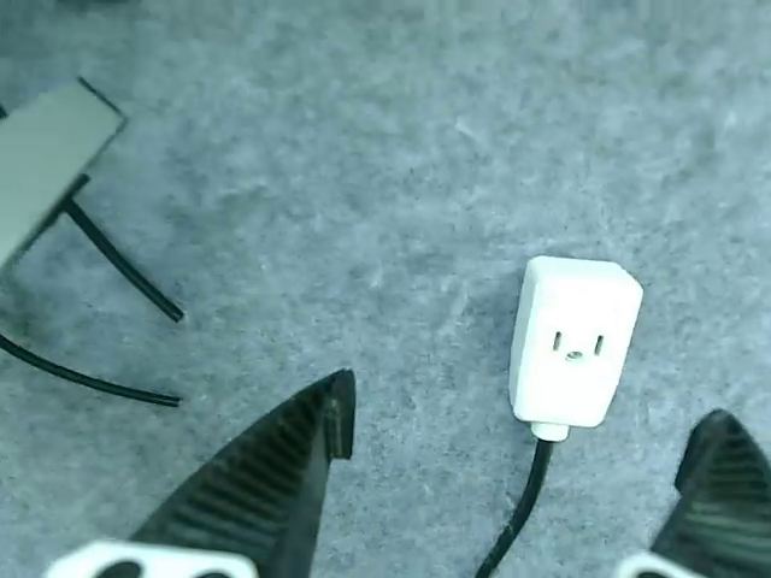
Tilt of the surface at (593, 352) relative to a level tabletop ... 0 degrees
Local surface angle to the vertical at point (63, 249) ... 90 degrees
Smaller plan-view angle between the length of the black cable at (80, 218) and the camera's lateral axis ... 52 degrees
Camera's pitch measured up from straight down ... 22 degrees
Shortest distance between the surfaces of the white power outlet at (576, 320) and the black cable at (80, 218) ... 10.7 cm
